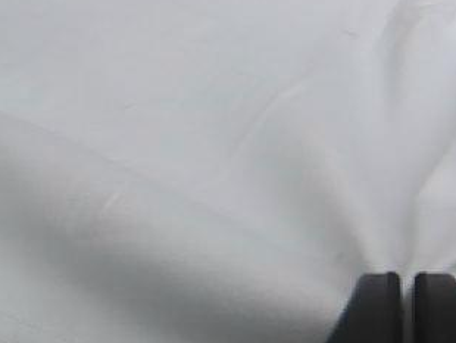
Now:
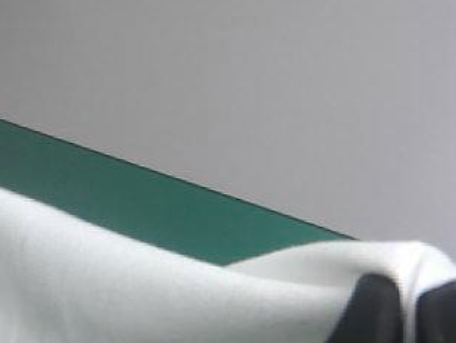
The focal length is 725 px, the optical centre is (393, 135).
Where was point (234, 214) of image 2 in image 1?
out of view
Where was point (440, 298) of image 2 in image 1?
on the gripper
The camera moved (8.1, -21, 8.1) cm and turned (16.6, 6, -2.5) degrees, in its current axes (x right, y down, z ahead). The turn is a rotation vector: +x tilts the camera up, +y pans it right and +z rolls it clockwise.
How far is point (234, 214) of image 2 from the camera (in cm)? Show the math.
Same point in image 1: out of view, so can't triangulate
Depth ≈ 61.7 cm
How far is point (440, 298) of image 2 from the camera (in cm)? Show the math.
Same point in image 1: it moves with the camera, so can't triangulate
Depth ≈ 10.7 cm
